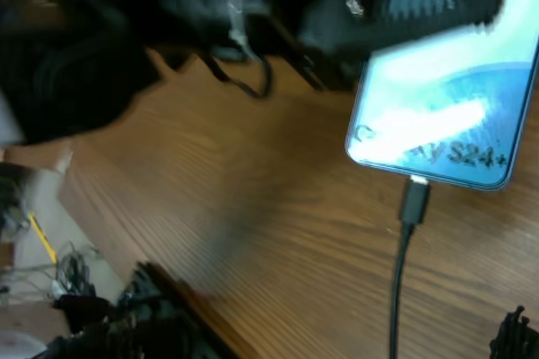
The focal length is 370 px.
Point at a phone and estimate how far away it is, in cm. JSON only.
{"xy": [441, 105], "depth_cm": 17.1}
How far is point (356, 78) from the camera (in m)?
0.203
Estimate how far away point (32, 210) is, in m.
3.317
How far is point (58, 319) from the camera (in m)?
0.310
